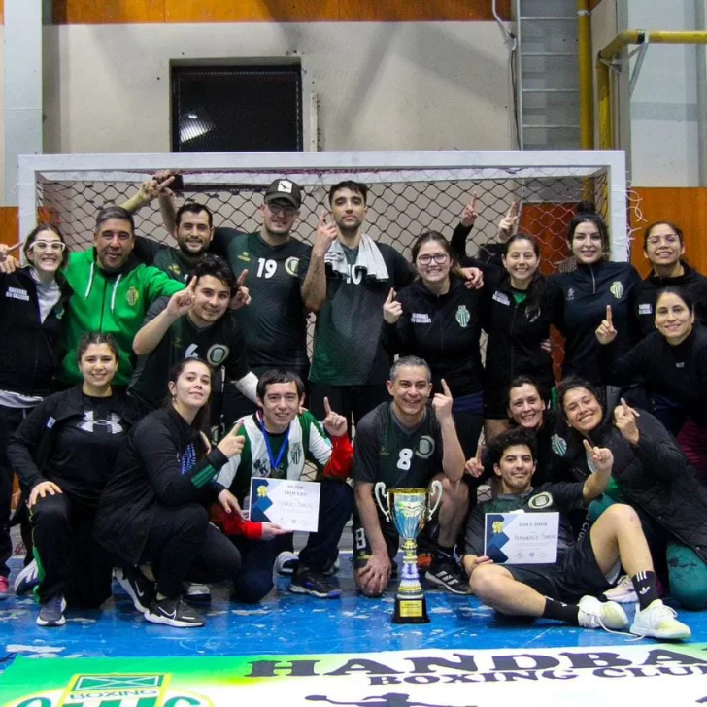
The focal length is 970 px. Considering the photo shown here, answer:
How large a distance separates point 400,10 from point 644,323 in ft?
14.7

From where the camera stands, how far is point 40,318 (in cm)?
412

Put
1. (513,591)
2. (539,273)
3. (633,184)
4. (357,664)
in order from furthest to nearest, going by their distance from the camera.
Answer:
(633,184) > (539,273) > (513,591) > (357,664)

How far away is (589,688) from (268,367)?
216 centimetres

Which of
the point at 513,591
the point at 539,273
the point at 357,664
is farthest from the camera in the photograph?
the point at 539,273

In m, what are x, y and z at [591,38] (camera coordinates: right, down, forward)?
(1.84, -2.43, 7.48)

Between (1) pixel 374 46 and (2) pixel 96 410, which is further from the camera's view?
(1) pixel 374 46

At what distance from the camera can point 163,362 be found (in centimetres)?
411

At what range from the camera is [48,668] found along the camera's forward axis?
2.96 meters

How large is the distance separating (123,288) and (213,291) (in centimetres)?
47

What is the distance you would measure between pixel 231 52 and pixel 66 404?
15.5ft

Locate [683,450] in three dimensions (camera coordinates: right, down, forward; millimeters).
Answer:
(1419, 416, 4180)

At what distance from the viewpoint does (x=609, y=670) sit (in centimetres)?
294

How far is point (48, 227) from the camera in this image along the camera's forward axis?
4145 mm

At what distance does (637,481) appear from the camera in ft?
12.8

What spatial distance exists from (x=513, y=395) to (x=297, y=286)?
1.11 metres

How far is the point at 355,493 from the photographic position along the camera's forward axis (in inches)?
162

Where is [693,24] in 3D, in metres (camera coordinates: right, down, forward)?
(2.43, -2.35, 6.94)

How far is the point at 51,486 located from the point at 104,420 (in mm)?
335

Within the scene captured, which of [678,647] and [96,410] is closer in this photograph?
[678,647]

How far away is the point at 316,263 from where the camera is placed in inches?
168

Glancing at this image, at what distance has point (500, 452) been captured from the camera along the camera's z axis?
399cm

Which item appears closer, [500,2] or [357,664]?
[357,664]
